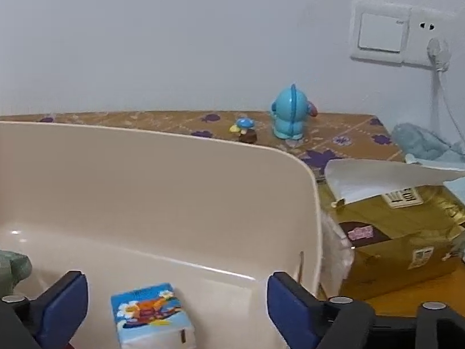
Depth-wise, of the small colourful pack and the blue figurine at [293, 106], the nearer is the small colourful pack.
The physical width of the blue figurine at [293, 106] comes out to 4.6 centimeters.
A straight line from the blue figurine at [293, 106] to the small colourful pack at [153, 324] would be 33.7 centimeters long.
